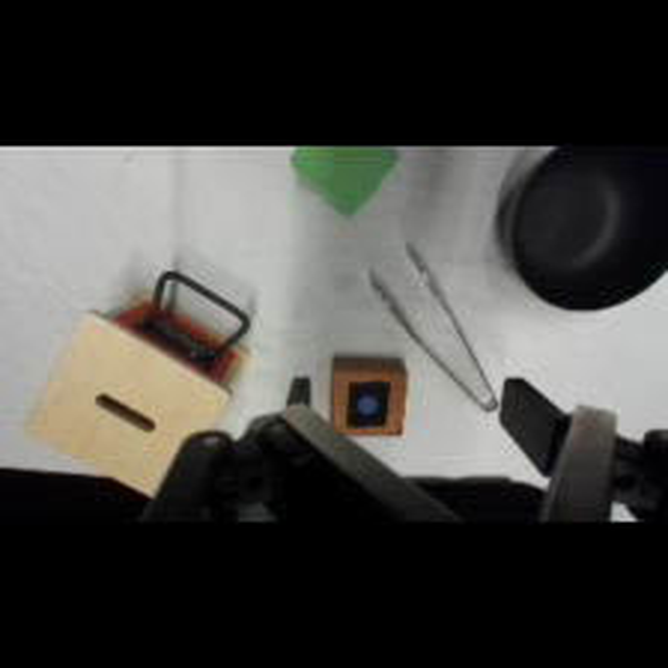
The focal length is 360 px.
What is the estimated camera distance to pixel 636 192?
395mm

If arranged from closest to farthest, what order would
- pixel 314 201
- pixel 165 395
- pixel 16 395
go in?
pixel 165 395
pixel 314 201
pixel 16 395

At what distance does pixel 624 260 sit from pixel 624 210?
0.187 feet

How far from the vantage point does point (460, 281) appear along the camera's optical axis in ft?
1.426

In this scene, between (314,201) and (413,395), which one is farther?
(413,395)

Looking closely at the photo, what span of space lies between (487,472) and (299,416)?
1.661 feet

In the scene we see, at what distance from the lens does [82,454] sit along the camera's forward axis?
0.368m

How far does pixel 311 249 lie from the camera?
419 mm

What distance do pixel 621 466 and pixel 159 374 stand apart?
34.9 centimetres

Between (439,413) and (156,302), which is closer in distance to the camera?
(156,302)

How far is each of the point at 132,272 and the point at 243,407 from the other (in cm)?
21.1

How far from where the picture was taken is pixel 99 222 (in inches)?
15.84

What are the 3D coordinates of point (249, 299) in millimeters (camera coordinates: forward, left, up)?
(435, 104, 47)

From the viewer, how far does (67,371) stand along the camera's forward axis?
0.339m

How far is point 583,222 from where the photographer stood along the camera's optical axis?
0.413m

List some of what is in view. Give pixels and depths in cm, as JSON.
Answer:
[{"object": "bowl", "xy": [588, 225], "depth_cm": 41.4}, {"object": "drawer", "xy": [186, 332], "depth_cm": 41.5}, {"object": "block", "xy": [347, 174], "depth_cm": 36.6}, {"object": "small square", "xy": [368, 398], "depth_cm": 44.2}, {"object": "black loop handle", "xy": [198, 314], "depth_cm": 43.8}]

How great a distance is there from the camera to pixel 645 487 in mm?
102

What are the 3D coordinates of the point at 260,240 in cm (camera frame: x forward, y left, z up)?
(41.4, 8.5, 11.3)
